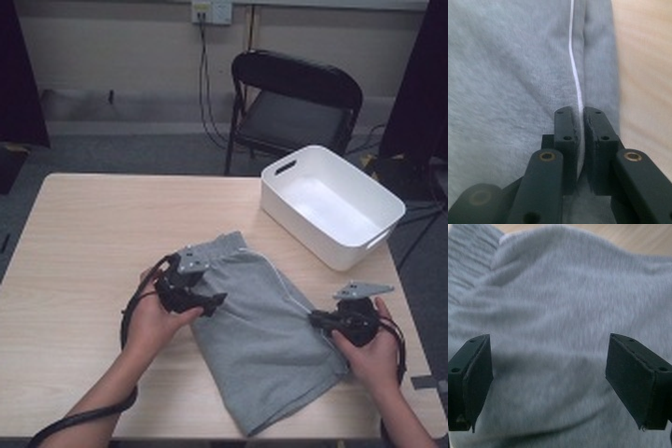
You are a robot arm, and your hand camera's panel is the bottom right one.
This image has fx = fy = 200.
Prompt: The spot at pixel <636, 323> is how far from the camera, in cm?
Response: 18.2

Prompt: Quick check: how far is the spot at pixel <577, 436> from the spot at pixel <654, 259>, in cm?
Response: 20.6

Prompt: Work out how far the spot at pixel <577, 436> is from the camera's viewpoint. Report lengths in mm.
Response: 106

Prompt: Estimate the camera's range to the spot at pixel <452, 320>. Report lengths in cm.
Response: 14.8

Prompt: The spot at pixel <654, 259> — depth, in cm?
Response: 23.3

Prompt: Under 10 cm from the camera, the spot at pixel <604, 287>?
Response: No

